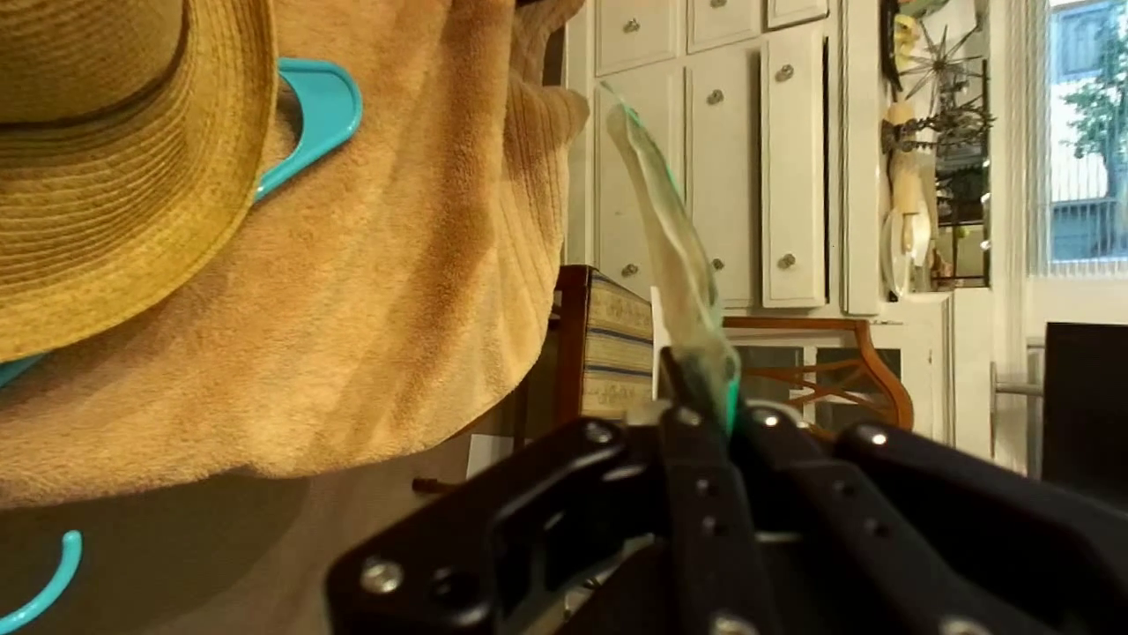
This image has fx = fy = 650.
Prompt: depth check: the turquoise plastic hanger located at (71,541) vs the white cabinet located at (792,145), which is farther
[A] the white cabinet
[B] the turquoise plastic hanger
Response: [A] the white cabinet

